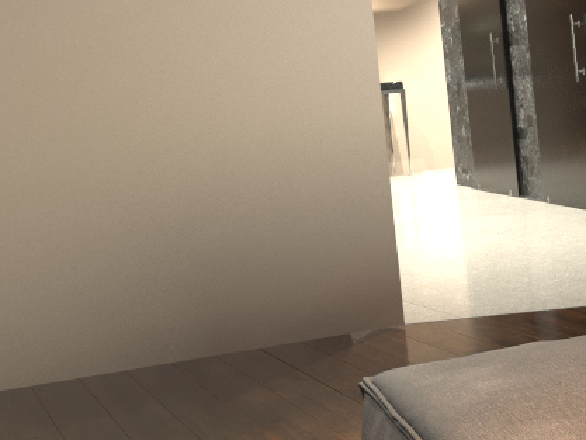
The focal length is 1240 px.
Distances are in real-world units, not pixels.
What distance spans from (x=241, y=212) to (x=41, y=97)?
0.68m

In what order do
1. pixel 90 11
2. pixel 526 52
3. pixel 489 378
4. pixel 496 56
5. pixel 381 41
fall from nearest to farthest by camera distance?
pixel 489 378 → pixel 90 11 → pixel 526 52 → pixel 496 56 → pixel 381 41

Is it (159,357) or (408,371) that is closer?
(408,371)

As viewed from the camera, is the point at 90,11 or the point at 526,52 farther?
the point at 526,52

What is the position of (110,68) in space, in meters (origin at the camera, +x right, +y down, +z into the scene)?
(-0.54, -0.47, 3.97)

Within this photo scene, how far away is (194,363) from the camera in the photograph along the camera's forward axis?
13.1 feet

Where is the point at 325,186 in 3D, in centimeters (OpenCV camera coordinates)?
(10, -11, 408)

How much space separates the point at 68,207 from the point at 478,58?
5013 mm

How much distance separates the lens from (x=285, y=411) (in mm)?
3220

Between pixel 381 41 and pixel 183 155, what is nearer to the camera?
pixel 183 155

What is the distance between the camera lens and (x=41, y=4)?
12.9ft

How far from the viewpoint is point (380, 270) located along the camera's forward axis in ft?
13.5

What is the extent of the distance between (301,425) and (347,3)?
5.06 feet

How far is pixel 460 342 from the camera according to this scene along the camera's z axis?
3.73m

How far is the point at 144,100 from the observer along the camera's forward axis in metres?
3.99

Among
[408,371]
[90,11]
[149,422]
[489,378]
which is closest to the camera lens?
[489,378]

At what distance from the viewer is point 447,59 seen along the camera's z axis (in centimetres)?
950

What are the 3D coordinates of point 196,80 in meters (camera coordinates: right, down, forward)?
(-0.30, -0.44, 4.00)

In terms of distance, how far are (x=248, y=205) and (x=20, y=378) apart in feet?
2.69

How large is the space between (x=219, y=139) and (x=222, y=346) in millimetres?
646

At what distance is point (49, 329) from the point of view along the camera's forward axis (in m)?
4.01

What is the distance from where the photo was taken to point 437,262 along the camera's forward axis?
5.49 m

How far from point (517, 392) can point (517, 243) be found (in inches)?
174
